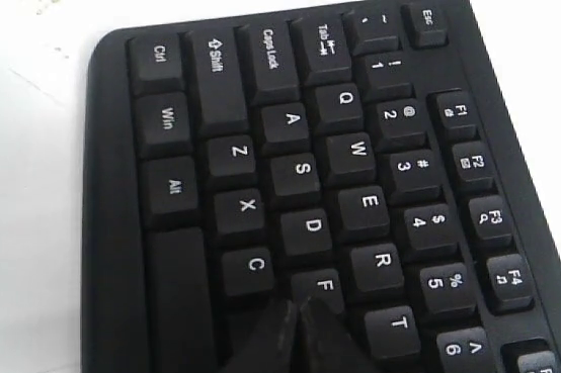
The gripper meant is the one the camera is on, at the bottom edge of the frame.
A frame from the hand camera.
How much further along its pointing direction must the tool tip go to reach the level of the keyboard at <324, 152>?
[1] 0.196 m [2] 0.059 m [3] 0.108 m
[2]
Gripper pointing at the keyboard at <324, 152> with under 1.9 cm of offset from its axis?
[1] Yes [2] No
[2]
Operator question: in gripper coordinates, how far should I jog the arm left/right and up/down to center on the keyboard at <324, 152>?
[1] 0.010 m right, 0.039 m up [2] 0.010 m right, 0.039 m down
[1]
